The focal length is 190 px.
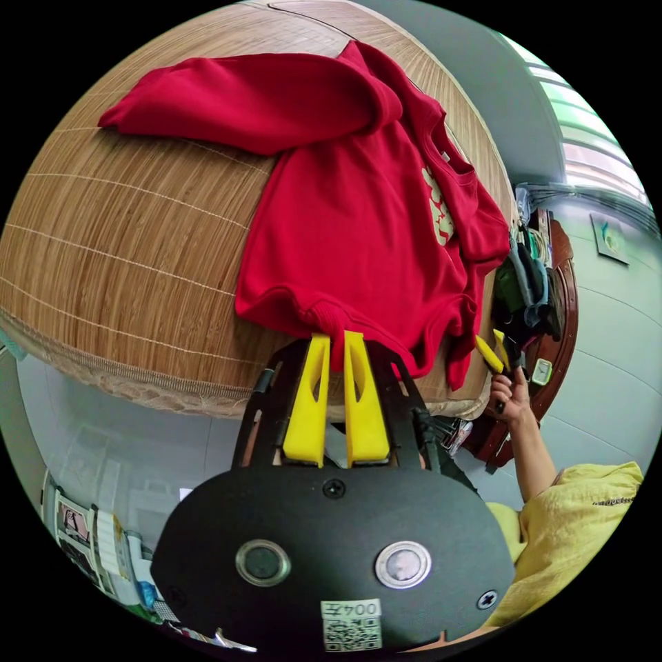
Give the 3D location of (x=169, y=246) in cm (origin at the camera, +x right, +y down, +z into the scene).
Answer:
(-15.0, -8.4, 12.8)

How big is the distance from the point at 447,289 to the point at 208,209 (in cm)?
41.5

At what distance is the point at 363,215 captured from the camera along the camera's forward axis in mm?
228

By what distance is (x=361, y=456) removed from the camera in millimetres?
61

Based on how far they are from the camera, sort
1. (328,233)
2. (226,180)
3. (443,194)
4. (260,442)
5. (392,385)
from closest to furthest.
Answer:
1. (260,442)
2. (392,385)
3. (226,180)
4. (328,233)
5. (443,194)

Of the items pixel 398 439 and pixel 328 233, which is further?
pixel 328 233

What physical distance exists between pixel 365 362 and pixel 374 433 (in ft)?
0.127

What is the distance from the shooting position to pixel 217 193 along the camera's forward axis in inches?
5.38

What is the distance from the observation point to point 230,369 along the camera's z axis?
193 mm

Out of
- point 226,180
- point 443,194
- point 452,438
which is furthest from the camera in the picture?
point 452,438

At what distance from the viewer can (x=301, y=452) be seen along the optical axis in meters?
0.061

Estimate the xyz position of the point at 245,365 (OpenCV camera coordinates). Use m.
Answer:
(-0.098, 0.030, 0.203)

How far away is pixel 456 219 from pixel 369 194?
0.247 meters

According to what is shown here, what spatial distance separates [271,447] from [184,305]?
0.539ft

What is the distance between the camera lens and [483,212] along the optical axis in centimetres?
36.1

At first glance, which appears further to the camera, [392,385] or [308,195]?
[308,195]

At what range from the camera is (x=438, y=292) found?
34.9cm

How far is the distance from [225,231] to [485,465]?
195.7 cm

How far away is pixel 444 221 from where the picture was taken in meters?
0.321

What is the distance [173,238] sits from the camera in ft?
0.419

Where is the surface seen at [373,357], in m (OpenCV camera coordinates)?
(0.021, 0.010, 0.102)

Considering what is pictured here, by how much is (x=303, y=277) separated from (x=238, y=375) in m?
0.131
